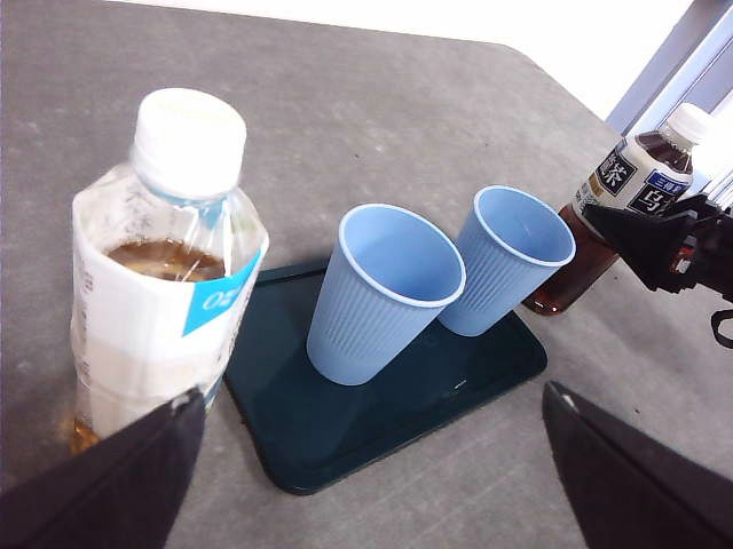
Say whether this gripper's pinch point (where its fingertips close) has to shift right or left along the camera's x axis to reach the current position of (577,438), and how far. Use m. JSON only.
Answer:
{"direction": "right", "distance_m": 0.038}

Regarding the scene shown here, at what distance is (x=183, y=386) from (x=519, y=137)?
0.680 meters

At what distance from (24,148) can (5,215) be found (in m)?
0.076

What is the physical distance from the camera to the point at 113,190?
166mm

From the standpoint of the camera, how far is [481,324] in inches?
16.78

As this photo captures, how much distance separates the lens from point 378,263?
363 mm

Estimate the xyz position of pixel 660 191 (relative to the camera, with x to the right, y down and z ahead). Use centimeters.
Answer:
(20.6, -6.1, 37.8)

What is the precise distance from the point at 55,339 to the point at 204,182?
0.732ft

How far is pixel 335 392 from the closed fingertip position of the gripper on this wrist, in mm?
240

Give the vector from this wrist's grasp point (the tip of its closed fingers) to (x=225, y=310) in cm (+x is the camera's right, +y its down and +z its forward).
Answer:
(-5.3, -1.7, 5.8)

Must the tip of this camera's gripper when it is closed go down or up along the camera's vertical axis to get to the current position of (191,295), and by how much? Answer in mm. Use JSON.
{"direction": "up", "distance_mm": 23}

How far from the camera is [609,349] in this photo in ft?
1.677

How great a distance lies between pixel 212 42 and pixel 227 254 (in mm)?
542

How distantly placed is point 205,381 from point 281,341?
0.508 feet

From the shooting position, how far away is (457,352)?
42.6cm

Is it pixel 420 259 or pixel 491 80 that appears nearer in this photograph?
pixel 420 259

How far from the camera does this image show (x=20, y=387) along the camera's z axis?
28.8 centimetres

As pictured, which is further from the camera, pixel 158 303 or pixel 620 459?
pixel 158 303

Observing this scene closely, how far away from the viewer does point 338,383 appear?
14.24 inches

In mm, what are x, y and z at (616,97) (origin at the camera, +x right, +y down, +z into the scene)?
(690, -508, 1495)

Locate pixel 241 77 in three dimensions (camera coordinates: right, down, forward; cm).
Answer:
(-15.2, -22.5, 59.1)

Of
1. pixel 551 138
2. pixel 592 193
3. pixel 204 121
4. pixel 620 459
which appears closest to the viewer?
pixel 620 459

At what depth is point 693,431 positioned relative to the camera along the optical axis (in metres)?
0.474

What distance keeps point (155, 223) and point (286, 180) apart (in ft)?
1.143

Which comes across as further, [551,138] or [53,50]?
[551,138]

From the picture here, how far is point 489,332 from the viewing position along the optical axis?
1.498ft

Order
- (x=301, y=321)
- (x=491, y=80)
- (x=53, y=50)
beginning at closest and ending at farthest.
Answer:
(x=301, y=321)
(x=53, y=50)
(x=491, y=80)
